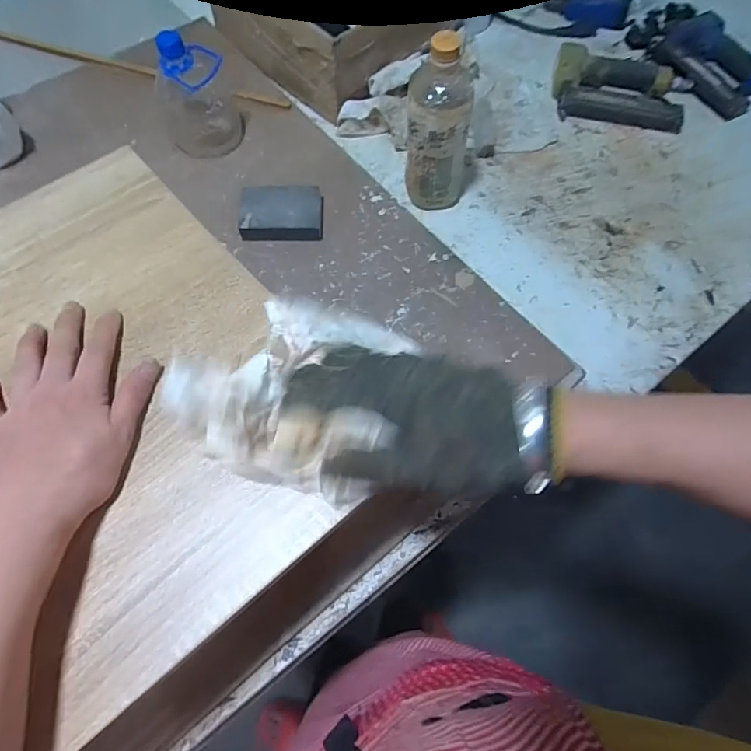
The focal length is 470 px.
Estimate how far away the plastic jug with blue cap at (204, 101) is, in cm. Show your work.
Opposite edges: (173, 29), (215, 157)
Physical span: about 17.5 cm
Span in the image = sqrt((215 - 173)^2 + (157 - 29)^2) = 135 px
Distance = focal length * physical span / span in the image = 470 * 17.5 / 135 = 60.9 cm
